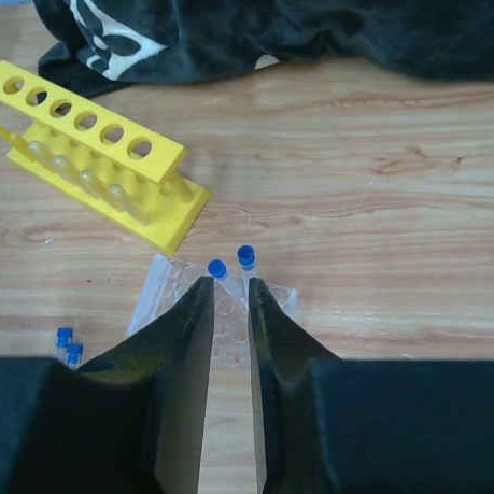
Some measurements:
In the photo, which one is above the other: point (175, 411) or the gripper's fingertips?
the gripper's fingertips
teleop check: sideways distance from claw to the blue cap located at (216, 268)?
left: 0.017 m
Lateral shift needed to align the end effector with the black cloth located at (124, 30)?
left: 0.119 m
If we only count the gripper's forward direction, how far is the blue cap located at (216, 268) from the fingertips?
0.101 m
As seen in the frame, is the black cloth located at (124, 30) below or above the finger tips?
above
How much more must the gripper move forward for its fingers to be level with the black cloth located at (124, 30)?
0.344 m
